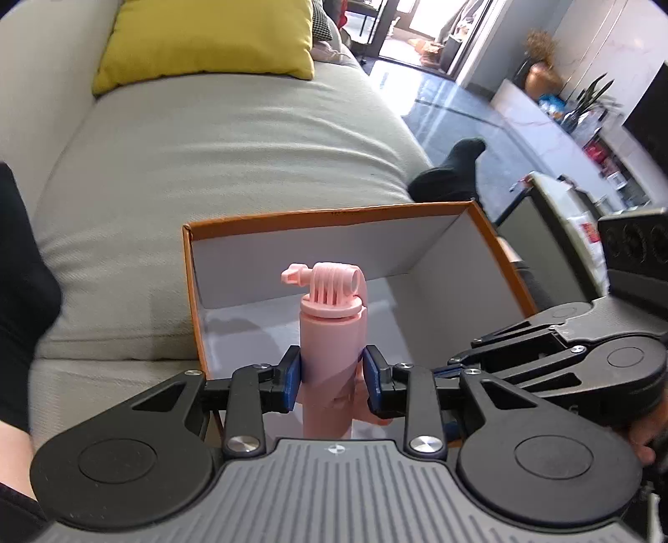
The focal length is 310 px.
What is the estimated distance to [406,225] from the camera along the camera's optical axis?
0.727ft

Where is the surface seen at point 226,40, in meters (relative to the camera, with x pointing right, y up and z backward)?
(-0.182, 0.407, -0.398)

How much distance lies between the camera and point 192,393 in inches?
3.00

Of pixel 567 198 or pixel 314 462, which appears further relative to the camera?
pixel 567 198

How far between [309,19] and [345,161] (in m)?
0.347

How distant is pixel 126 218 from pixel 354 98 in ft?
1.428

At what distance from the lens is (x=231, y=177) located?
0.309 meters

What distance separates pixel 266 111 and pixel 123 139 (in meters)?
0.204

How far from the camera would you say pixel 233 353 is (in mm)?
220

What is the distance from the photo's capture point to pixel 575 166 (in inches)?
50.02

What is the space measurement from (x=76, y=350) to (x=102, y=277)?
0.228 ft

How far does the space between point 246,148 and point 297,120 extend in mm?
104

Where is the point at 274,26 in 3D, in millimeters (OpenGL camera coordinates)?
(-103, 444, -413)

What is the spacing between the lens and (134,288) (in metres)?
0.226

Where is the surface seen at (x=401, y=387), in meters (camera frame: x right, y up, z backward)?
(0.022, -0.036, -0.095)

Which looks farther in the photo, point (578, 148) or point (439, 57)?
point (439, 57)

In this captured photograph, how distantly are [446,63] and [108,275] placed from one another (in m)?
2.549

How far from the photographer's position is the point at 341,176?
35.8cm

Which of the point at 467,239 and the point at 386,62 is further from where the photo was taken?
the point at 386,62

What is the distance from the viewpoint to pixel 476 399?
2.88 inches

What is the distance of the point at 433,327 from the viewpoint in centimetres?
28.4

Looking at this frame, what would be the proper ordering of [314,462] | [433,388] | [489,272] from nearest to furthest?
[314,462]
[433,388]
[489,272]

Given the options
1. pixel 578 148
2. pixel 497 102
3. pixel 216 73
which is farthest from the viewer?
pixel 497 102
